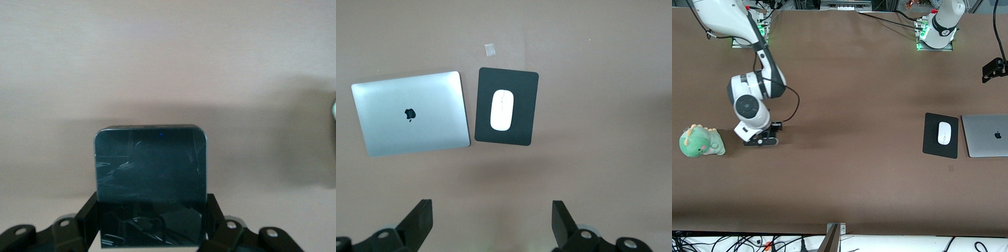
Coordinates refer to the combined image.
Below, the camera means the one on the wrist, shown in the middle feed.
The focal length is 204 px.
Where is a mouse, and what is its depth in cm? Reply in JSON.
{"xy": [501, 110], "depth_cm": 55.9}
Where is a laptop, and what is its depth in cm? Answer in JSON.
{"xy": [412, 113], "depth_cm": 56.4}
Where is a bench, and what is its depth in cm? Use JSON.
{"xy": [598, 53], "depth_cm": 53.5}
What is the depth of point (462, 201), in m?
0.623
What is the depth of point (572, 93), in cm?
55.6
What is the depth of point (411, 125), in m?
0.570
